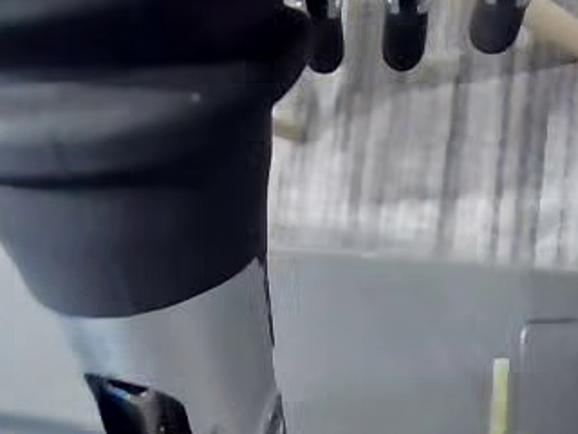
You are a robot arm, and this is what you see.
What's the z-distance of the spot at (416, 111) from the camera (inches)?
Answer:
22.2 in
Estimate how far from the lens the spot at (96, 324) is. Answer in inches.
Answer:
2.4 in
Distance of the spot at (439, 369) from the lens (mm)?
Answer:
255 mm
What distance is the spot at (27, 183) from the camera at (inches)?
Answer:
2.1 in
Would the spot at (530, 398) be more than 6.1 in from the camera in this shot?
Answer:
yes
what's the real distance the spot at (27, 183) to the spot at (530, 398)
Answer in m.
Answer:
0.306 m
